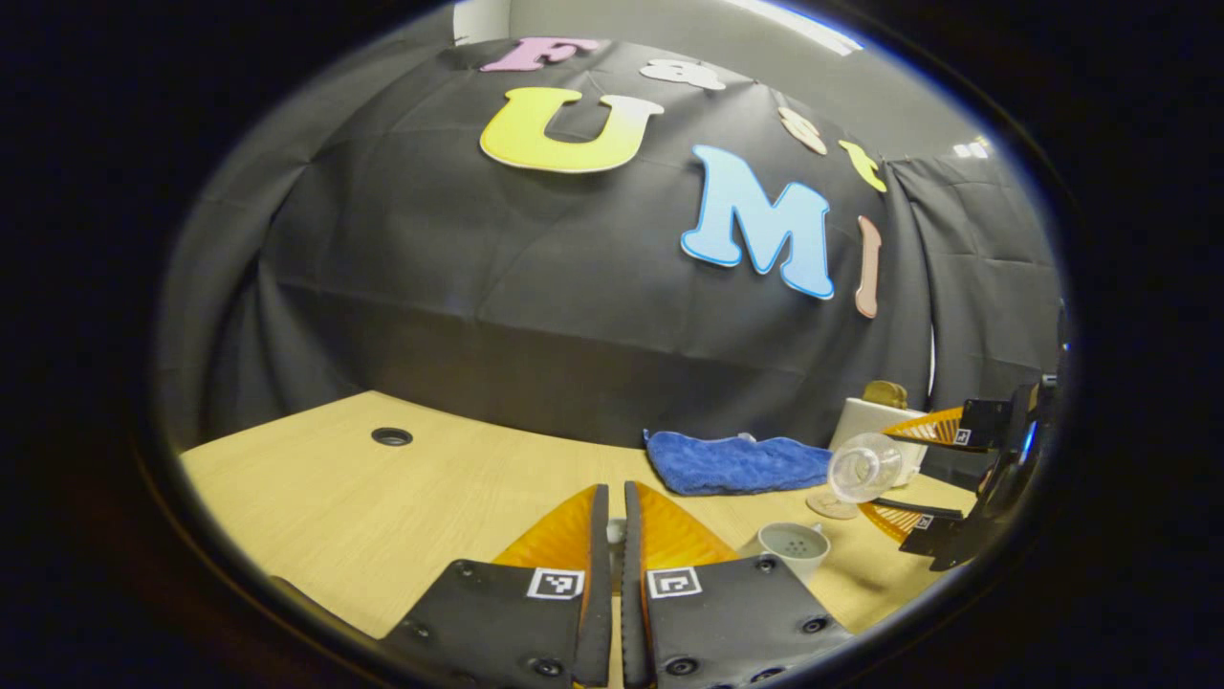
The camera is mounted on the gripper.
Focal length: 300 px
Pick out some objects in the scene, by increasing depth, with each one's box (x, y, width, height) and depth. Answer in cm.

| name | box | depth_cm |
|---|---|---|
| gray cup | [740, 522, 91, 63] | 13.8 |
| round coaster | [806, 485, 54, 35] | 30.9 |
| blue towel | [644, 431, 188, 65] | 41.0 |
| blue letter M | [681, 144, 153, 156] | 49.7 |

